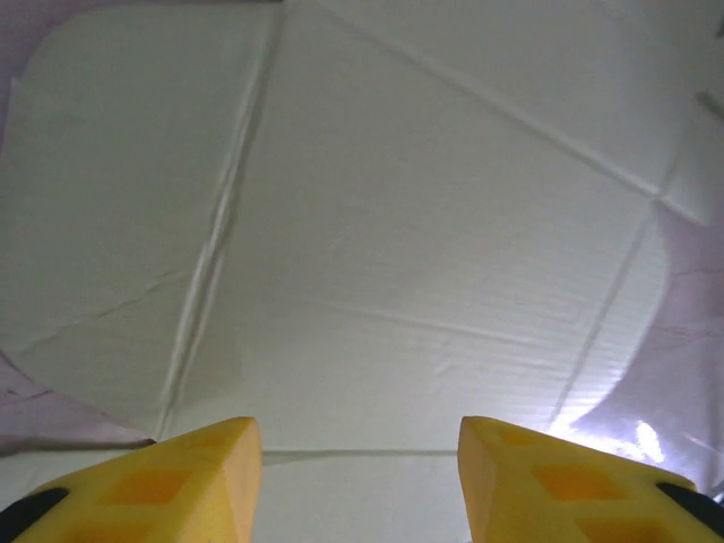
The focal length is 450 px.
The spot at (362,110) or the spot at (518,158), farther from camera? The spot at (518,158).
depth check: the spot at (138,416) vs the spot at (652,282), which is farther The spot at (652,282).
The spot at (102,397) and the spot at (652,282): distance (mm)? 195 millimeters.
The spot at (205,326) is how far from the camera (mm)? 101 millimeters.
